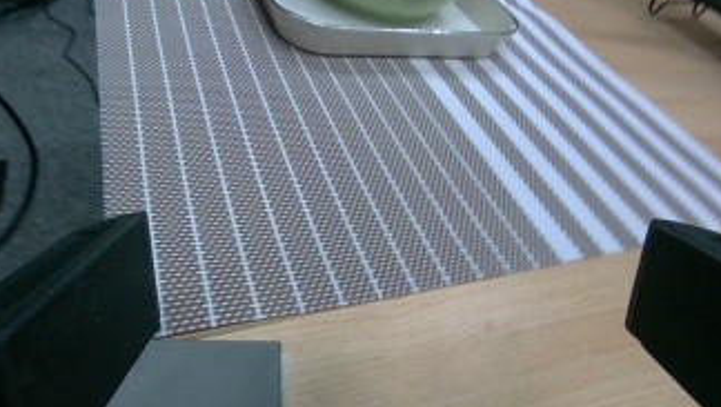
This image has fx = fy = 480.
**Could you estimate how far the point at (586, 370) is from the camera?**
15.3 cm

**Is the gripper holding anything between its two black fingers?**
No, there is nothing held between the gripper's fingers.

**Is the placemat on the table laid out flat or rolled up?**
The placemat is laid out flat on the table.

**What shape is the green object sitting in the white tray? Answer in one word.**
Round

